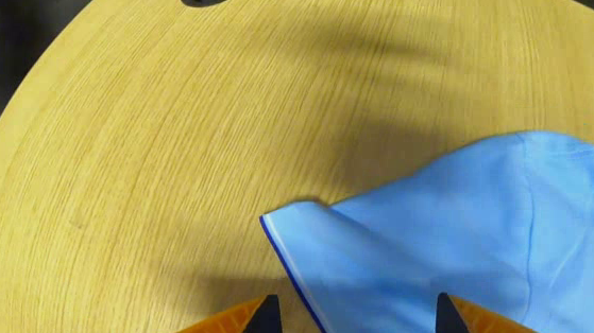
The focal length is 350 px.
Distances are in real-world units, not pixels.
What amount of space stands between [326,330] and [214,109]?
0.540 ft

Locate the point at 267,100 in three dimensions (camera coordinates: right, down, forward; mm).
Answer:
(-20, -48, 217)

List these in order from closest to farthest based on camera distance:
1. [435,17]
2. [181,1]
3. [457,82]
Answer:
[457,82], [435,17], [181,1]

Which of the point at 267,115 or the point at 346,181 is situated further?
the point at 267,115

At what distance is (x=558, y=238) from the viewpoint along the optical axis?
0.151 m

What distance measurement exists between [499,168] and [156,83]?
0.798 ft

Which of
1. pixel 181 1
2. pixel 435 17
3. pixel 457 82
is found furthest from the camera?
pixel 181 1

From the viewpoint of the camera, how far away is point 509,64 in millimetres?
215

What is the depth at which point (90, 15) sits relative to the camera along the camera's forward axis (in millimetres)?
281

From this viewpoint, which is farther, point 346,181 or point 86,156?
point 86,156

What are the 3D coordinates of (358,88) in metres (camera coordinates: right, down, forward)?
(0.040, -0.058, 0.215)

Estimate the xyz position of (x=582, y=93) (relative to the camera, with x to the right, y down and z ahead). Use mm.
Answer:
(231, -68, 199)

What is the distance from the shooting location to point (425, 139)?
0.197 meters

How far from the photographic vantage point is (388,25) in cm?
23.7

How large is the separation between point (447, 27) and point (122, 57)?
0.271 metres

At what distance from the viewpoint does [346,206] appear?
183 millimetres

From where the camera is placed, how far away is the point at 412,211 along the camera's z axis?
0.578ft

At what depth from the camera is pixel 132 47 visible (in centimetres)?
25.0

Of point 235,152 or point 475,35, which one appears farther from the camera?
point 475,35

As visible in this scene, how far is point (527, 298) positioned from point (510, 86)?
0.170m

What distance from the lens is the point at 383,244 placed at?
17.0 centimetres

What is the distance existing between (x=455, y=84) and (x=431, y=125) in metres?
0.045

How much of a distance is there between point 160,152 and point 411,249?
0.165 meters
